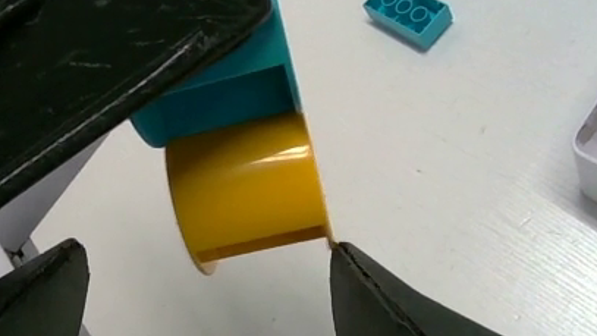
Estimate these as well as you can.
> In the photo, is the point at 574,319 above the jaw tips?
no
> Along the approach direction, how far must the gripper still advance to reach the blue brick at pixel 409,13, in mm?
about 313 mm
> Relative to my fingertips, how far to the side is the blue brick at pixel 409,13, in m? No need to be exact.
right by 0.14 m
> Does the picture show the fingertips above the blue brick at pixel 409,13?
no
